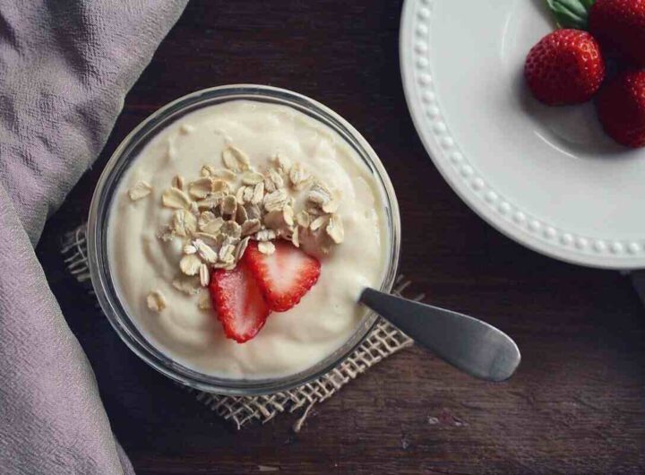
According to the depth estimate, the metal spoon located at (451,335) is 0.420 m from the camera.
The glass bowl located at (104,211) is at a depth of 0.455 m.
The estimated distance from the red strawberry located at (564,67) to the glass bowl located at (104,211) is 0.186 m.
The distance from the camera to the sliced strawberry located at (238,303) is 0.434 m.
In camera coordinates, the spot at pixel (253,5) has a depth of 0.492 m.
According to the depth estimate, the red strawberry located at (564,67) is 0.469 m from the camera.
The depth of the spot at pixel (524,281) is 0.497 m.
